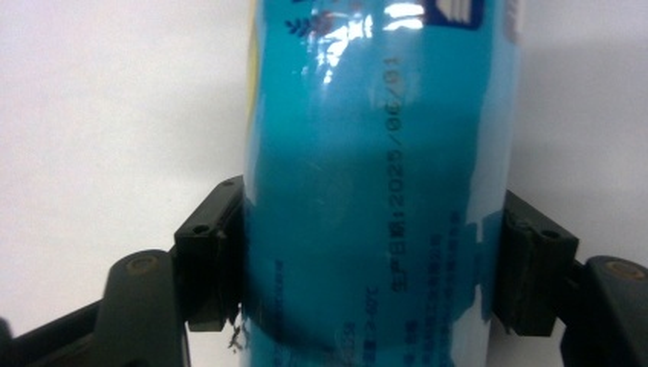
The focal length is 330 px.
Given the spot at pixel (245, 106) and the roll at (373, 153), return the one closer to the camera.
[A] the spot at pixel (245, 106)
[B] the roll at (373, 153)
B
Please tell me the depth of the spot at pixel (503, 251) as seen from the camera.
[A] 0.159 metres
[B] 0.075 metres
B
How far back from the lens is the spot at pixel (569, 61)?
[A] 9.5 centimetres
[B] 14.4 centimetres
A
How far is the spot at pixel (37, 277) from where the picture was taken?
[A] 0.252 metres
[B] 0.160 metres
B
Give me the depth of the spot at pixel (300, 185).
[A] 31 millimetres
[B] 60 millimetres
B
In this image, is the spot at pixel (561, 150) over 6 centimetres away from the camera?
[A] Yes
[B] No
A
